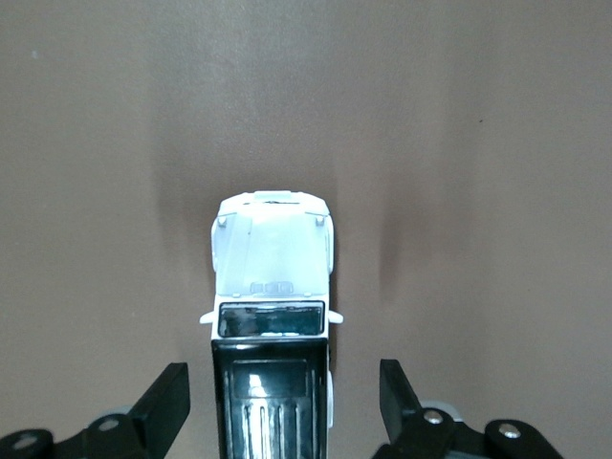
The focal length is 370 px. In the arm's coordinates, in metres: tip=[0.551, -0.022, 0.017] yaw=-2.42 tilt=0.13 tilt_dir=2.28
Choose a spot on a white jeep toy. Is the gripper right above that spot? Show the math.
White jeep toy: pixel (273, 316)
Spot straight below the gripper: (285, 373)
Gap right in the picture ≈ -0.002 m
Gap up in the picture ≈ 0.034 m
Picture right, in the arm's axes = (cos(yaw), sin(yaw)) = (cos(-2.42), sin(-2.42)) = (-0.751, -0.661)
Picture up, in the arm's axes = (-sin(yaw), cos(yaw)) = (0.661, -0.751)
Move = gap right × picture right + gap up × picture up = -0.002 × (-0.751, -0.661) + 0.034 × (0.661, -0.751) = (0.024, -0.024) m
Goal = tip + move = (0.551, -0.022) + (0.024, -0.024) = (0.575, -0.046) m
Distance to move = √(0.024² + (-0.024)²) = 0.034 m
Lined up (within 0.02 m)? 0.034 ≥ 0.02, so no
